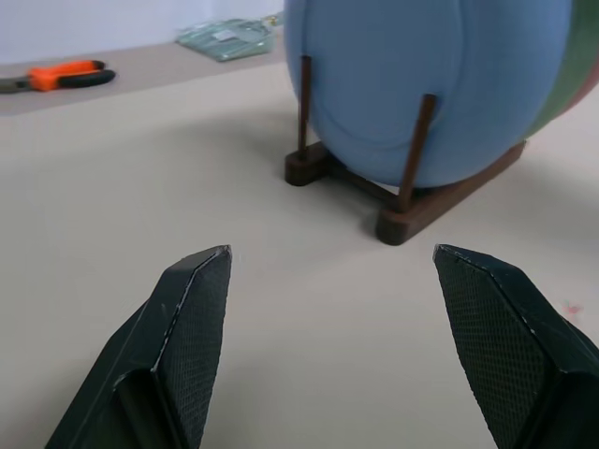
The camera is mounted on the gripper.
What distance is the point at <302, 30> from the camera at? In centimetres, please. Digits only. 24.6
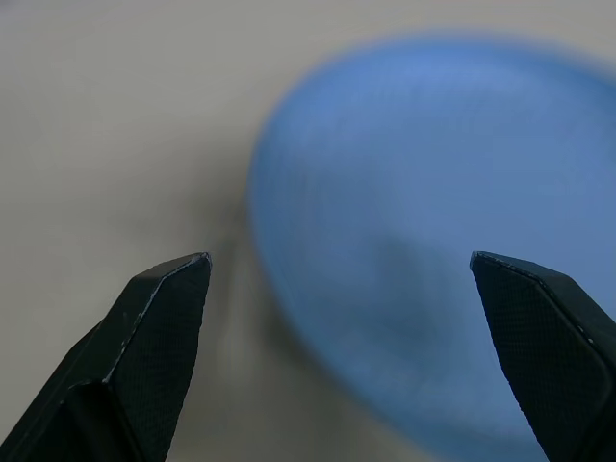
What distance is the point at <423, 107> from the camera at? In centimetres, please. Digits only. 18.0
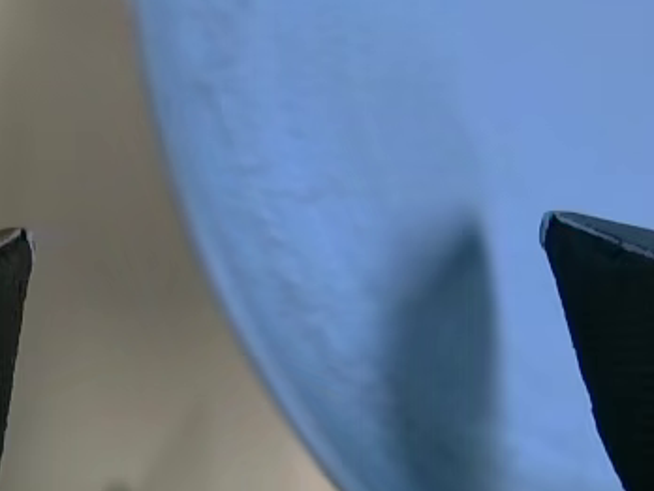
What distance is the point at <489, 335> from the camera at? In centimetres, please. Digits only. 11.3
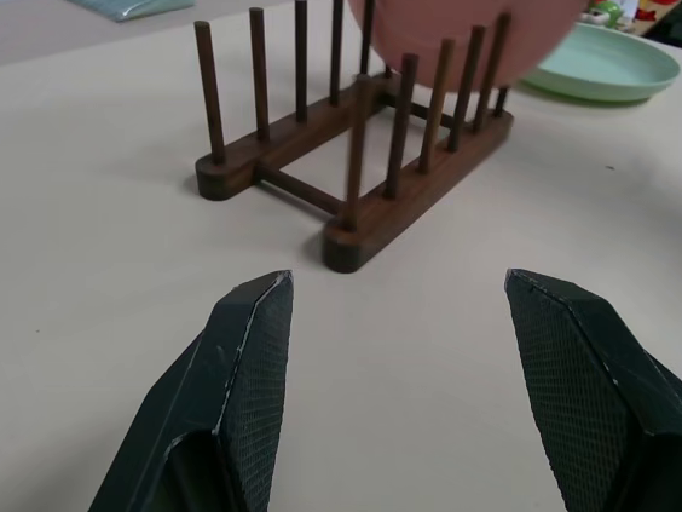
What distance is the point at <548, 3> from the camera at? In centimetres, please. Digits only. 26.7
